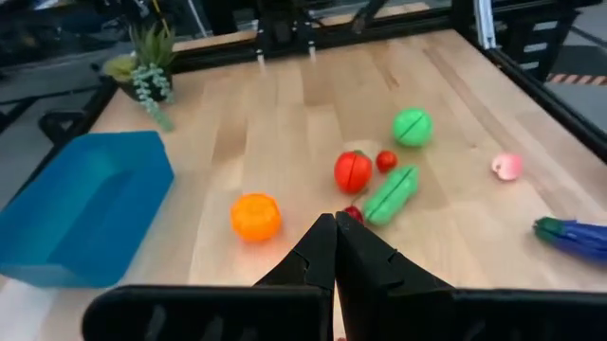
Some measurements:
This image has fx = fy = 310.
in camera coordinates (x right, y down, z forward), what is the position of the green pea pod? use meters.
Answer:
(0.080, 0.029, 0.308)
